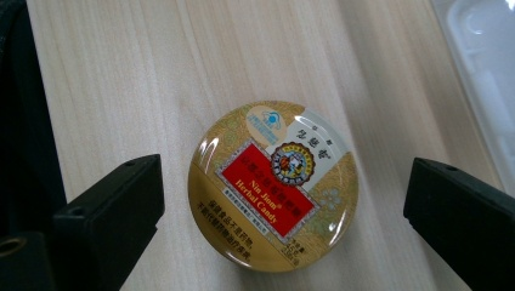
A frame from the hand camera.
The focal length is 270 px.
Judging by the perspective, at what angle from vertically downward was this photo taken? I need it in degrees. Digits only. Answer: 6
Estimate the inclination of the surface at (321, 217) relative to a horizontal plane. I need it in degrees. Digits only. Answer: 1
